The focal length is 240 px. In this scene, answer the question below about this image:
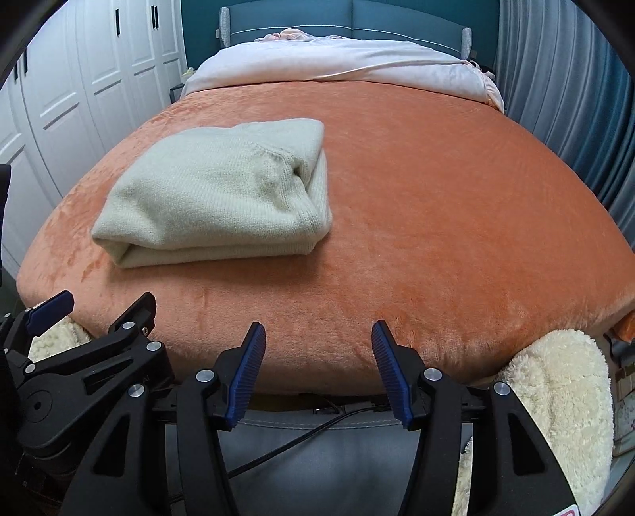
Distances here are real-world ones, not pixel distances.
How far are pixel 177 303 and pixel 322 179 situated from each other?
0.675 feet

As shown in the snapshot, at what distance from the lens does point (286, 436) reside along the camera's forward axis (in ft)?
0.573

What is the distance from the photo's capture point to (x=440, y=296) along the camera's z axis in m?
0.216

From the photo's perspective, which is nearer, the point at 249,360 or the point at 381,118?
the point at 249,360

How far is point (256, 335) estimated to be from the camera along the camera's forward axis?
0.103 m

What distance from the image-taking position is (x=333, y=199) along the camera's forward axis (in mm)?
294

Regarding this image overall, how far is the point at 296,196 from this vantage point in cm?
22.4

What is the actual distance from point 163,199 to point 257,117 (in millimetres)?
421

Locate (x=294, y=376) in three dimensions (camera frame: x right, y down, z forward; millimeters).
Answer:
(-24, 97, 206)

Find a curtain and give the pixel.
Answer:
(563, 99)

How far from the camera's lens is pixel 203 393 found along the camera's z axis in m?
0.065

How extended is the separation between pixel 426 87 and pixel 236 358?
1369mm

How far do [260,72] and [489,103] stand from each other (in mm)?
1303

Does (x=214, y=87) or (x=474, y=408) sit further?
(x=214, y=87)

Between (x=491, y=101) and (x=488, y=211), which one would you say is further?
(x=491, y=101)

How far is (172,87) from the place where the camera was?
1.300 metres

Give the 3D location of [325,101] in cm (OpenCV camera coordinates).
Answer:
(1.4, -48.4, 60.0)

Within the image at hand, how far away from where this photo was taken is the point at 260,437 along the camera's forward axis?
17.2 cm
